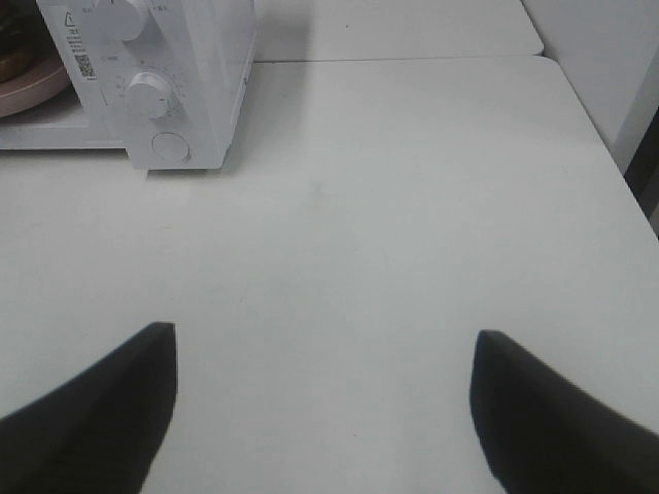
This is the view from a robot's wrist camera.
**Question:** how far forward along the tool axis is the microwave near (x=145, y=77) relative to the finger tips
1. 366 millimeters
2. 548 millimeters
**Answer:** 1

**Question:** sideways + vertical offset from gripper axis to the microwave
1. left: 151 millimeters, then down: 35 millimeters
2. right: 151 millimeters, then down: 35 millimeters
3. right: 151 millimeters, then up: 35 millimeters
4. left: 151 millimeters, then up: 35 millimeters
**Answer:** 4

